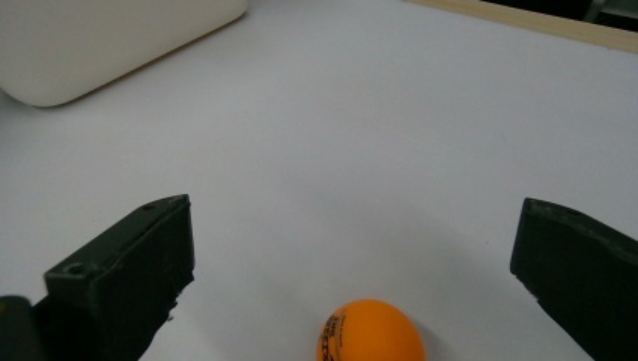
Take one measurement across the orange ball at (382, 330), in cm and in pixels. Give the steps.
Actual size ≈ 3.3 cm
Endpoints: (324, 330), (416, 330)
Size in the image = 416 - 324 = 92 px
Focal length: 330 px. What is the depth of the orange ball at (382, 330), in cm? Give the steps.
Distance = focal length * actual size / size in the image = 330 * 3.3 / 92 = 11.8 cm
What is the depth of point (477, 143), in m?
0.213
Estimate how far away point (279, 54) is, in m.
0.307
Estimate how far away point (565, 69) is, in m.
0.252
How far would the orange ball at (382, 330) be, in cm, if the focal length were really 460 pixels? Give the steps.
Distance = focal length * actual size / size in the image = 460 * 3.3 / 92 = 16.5 cm
